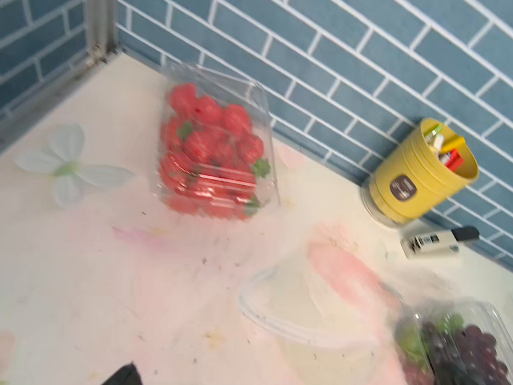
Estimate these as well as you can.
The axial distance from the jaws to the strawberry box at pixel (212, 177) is twenty-six centimetres.
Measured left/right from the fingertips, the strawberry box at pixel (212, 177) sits nine centimetres left.
